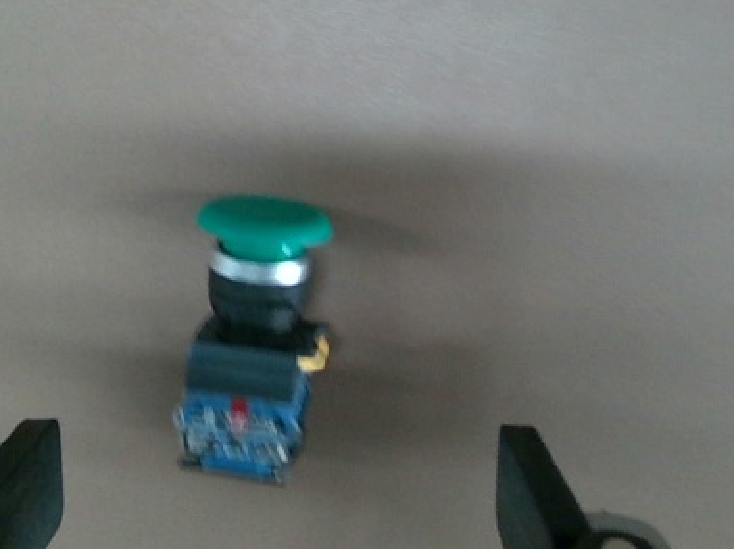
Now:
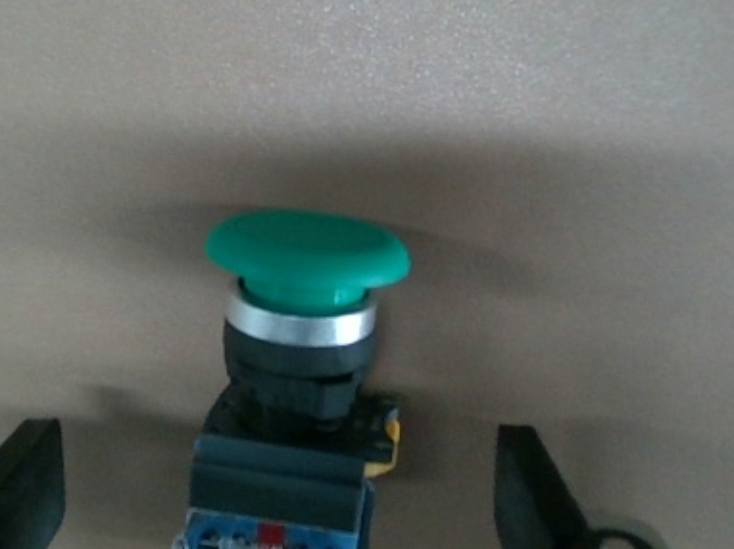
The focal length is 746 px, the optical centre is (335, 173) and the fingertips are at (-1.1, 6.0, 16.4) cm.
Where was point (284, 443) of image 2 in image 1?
[248, 346]
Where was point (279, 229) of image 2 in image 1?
[246, 206]
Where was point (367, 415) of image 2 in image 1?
[304, 331]
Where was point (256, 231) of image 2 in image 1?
[231, 209]
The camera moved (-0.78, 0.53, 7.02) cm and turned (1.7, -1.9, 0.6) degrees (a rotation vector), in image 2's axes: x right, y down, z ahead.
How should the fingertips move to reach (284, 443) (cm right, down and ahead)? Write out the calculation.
In image 1: (248, 346)
Lens distortion: small
Corrected for the turn = (248, 346) rotated by (-1.7, 1.9, -0.6) degrees = (274, 370)
Disparity in y = 370 - 443 = -73 px
Pixels from centre = 370 - 173 = 197 px
Depth = (focal length * move down - pixels from centre * move ahead) / disparity = (746 * 0.53 - 197 * 7.02) / (-73) = (395.38 - 1382.94) / (-73) = -987.56 / (-73) = 13.5 cm
Right of the camera = (x - centre x) * depth / focal length = (284 - 335) * 13.5 / 746 = -0.9 cm
Down from the camera = (y - centre y) * depth / focal length = (443 - 173) * 13.5 / 746 = 4.9 cm
From the fingertips = (right, down, depth) - fingertips = (-0.9, 4.9, 13.5) - (-1.1, 6.0, 16.4) = (0.2, -1.1, -2.9) cm
Between the fingers? maybe
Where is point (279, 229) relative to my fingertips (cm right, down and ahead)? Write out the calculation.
In image 1: (246, 206)
Lens distortion: small
Corrected for the turn = (246, 206) rotated by (-1.7, 1.9, -0.6) degrees = (271, 229)
Disparity in x = 271 - 279 = -8 px, too small to triangulate
Estimated depth: about 14.7 cm
Right of the camera = (x - centre x) * depth / focal length = (279 - 335) * 14.7 / 746 = -1.1 cm
Down from the camera = (y - centre y) * depth / focal length = (229 - 173) * 14.7 / 746 = 1.1 cm
From the fingertips = (right, down, depth) - fingertips = (-1.1, 1.1, 14.7) - (-1.1, 6.0, 16.4) = (0.0, -4.9, -1.7) cm
Between the fingers? no
